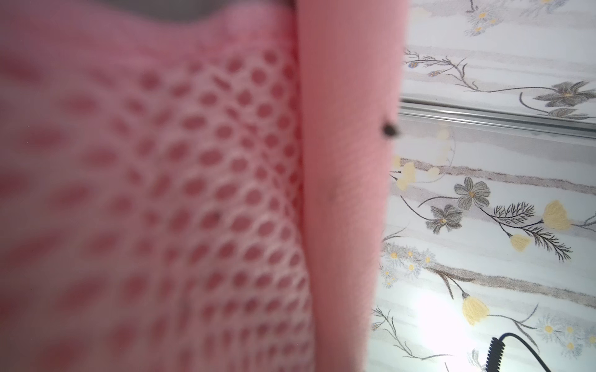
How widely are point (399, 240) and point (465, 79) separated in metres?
0.449

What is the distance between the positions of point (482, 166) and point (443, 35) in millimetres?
413

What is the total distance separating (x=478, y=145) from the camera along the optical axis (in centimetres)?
63.3

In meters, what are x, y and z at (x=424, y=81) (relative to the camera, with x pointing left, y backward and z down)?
(-0.325, -0.556, -0.257)

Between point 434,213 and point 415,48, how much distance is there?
44.5 centimetres

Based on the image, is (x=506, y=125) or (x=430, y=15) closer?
(x=430, y=15)

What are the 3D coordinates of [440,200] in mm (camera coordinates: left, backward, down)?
(-427, -649, 48)

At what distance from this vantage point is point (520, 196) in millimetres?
606

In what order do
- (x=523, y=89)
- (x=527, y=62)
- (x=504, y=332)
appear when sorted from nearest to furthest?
(x=527, y=62), (x=523, y=89), (x=504, y=332)

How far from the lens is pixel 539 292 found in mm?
588

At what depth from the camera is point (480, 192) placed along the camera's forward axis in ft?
2.056

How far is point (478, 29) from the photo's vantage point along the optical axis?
1.246 ft

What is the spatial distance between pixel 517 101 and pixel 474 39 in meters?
0.281

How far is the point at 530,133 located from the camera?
1.994 feet

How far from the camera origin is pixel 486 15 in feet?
1.154

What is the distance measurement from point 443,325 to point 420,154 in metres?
0.494

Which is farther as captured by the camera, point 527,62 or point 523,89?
point 523,89

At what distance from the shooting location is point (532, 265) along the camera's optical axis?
594 millimetres

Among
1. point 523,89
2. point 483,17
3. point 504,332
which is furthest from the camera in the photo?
point 504,332

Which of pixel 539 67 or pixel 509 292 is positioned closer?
pixel 539 67

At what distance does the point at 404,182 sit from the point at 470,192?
185 millimetres

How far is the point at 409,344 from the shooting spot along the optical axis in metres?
0.651

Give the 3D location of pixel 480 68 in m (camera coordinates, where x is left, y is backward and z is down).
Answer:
(-0.399, -0.468, -0.244)
